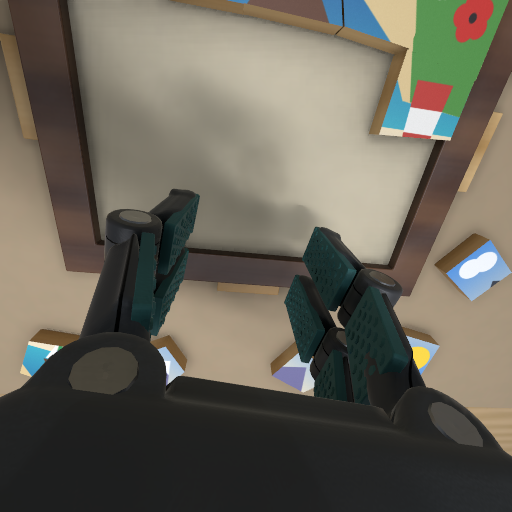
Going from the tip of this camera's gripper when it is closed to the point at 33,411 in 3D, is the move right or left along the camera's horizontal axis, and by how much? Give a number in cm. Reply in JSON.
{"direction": "left", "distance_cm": 1.9}

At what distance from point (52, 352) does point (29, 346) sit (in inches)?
0.69

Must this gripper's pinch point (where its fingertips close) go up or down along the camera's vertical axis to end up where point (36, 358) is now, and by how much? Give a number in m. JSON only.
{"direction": "down", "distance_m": 0.081}

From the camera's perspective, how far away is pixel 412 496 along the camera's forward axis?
31mm

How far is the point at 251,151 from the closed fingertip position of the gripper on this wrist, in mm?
84

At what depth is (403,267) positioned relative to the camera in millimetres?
206

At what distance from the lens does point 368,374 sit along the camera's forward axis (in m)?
0.066

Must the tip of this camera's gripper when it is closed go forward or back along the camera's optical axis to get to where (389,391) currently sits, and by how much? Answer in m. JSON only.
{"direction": "back", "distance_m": 0.072}

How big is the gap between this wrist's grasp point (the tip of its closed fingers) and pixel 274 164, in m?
0.083

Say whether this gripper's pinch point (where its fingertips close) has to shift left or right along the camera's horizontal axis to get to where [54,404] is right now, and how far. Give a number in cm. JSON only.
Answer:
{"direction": "left", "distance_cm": 1.8}

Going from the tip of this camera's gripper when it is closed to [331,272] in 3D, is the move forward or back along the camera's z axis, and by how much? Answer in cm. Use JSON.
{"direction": "back", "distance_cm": 2.0}

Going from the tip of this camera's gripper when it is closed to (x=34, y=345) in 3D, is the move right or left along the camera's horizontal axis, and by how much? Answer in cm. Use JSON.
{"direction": "left", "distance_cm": 17.8}

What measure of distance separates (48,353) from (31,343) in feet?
0.049

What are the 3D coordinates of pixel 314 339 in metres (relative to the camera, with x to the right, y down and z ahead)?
(0.025, 0.035, 0.112)

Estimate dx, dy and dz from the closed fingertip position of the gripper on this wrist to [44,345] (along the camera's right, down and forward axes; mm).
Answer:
(-170, 68, 88)

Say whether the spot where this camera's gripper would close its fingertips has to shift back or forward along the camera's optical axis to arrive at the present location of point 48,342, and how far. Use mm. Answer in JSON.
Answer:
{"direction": "forward", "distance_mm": 89}

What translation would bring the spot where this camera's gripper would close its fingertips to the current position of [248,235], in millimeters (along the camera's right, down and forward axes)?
(-1, -21, 67)

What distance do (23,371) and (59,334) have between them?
0.045 meters

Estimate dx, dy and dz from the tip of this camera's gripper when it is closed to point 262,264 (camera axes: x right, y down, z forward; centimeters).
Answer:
(0.9, 0.1, 6.8)

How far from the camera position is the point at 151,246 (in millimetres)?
70
